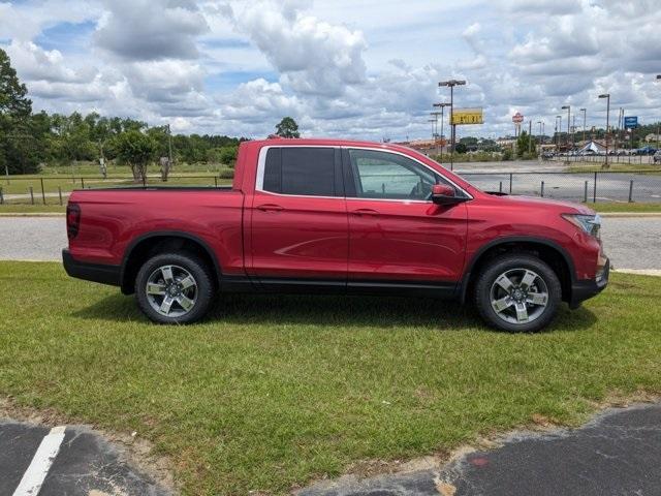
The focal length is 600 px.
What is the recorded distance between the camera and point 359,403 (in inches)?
154

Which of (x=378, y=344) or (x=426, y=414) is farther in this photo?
(x=378, y=344)

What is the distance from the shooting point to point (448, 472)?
3174mm

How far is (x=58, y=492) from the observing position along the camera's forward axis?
3025mm

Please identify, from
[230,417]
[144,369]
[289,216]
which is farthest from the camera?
[289,216]

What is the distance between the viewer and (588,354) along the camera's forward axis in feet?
15.8

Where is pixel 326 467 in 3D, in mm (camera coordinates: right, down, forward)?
(-19, 1154, 3156)

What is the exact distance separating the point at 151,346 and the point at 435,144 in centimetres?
6968

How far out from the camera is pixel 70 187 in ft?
130

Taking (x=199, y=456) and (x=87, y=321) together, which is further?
(x=87, y=321)

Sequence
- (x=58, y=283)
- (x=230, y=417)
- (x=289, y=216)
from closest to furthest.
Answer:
(x=230, y=417) < (x=289, y=216) < (x=58, y=283)

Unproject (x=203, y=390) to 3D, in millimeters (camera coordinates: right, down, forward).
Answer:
(-864, 970, 4098)

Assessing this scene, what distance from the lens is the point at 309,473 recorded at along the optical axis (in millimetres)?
3121

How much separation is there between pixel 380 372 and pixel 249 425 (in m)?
1.21

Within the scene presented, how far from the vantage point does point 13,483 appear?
3.12 meters

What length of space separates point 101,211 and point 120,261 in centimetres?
51

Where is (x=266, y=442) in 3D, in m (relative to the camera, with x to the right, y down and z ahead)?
(-0.36, 1.10, 3.39)

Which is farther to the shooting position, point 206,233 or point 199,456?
point 206,233

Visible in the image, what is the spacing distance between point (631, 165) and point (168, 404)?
64.4 m

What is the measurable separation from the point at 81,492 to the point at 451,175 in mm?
3943

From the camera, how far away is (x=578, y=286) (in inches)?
213

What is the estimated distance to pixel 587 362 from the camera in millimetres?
4672

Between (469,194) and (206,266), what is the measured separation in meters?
2.55
